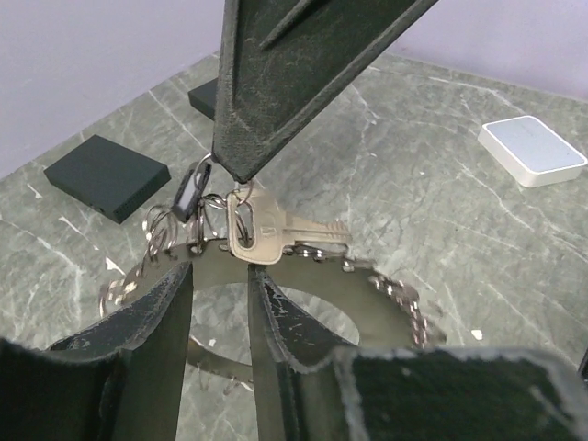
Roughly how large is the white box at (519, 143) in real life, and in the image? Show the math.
Physical size: about 11.0 cm
Edges: (493, 122), (565, 180)
Size in pixels = sqrt((565 - 493)^2 + (180 - 122)^2) = 92 px
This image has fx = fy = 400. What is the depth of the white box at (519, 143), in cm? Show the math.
Depth = focal length * physical size / size in pixels = 400 * 11.0 / 92 = 47.8 cm
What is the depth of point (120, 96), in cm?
70.3
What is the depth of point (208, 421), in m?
0.337
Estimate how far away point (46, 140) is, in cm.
64.1
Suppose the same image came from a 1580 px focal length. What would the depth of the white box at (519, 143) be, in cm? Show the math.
Depth = focal length * physical size / size in pixels = 1580 * 11.0 / 92 = 188.9 cm
